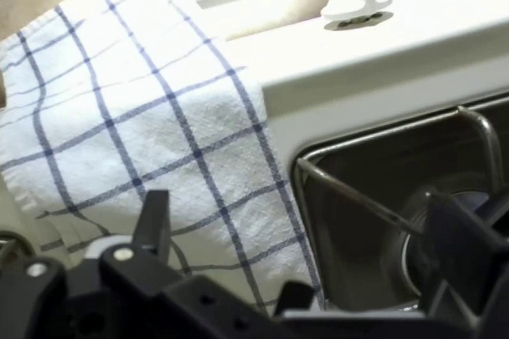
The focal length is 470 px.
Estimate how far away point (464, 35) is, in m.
0.281
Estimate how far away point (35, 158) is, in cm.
26.8
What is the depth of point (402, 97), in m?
0.289
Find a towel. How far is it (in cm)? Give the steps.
Position in the image: (133, 119)
Edge pixels: (35, 218), (263, 104)
Span in the image = √((263 − 35)² + (218 − 104)²) = 255 px
Physical span ≈ 14.6 cm
Distance = focal length × physical span / span in the image = 470 × 14.6 / 255 = 26.9 cm
